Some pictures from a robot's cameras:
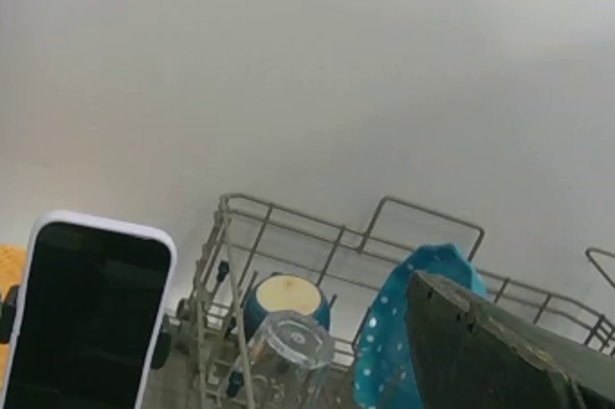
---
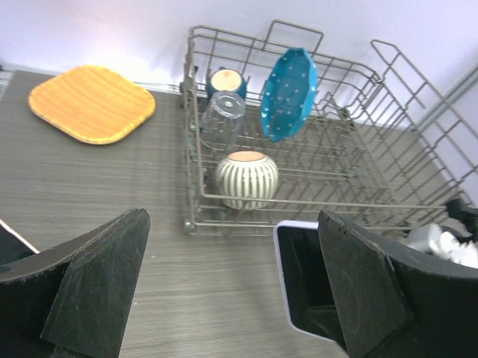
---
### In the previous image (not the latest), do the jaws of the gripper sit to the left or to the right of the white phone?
right

